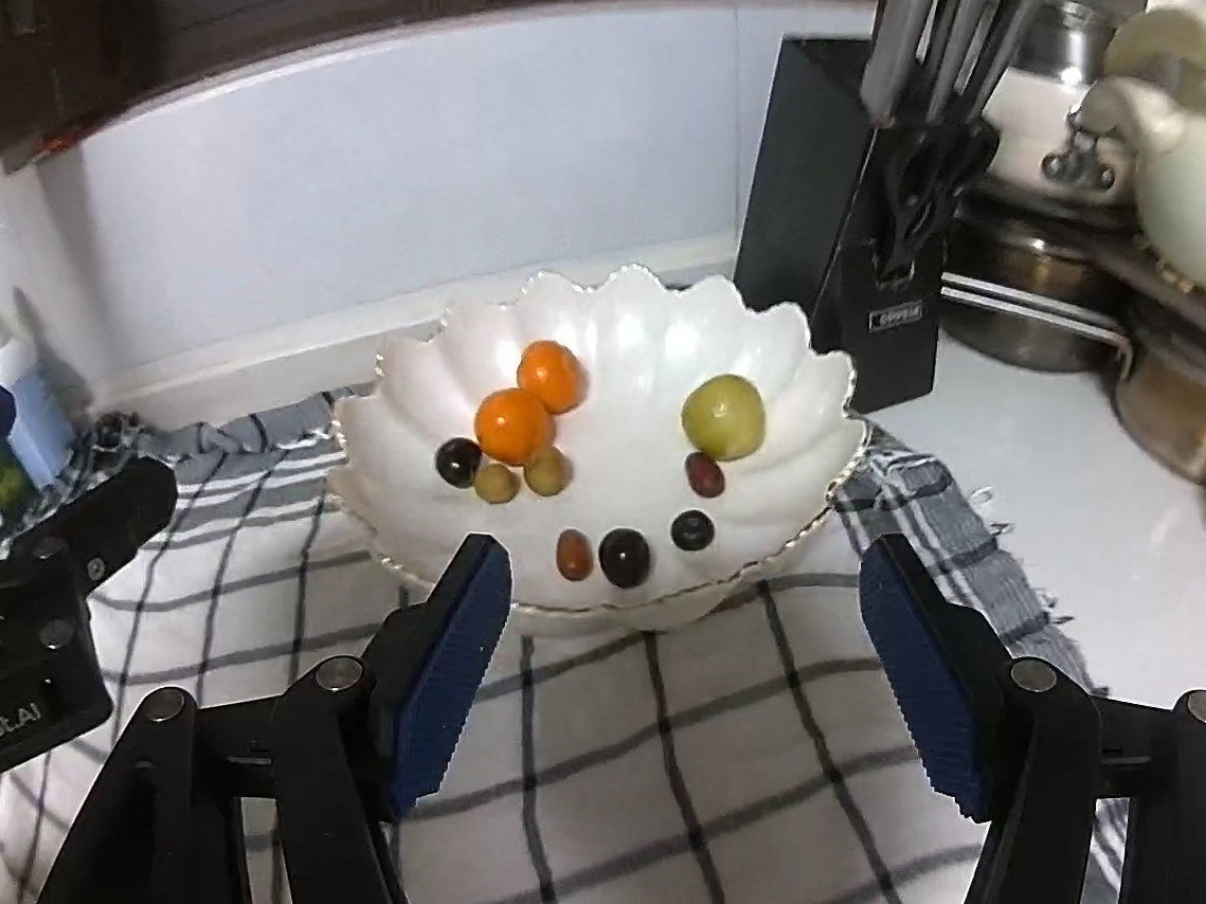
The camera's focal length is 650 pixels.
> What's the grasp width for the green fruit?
Roughly 4.7 cm.
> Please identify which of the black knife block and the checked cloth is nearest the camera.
The checked cloth.
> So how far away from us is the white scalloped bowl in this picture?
Roughly 39.5 cm.
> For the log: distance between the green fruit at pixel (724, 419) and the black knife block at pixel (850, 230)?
Roughly 12.8 cm.
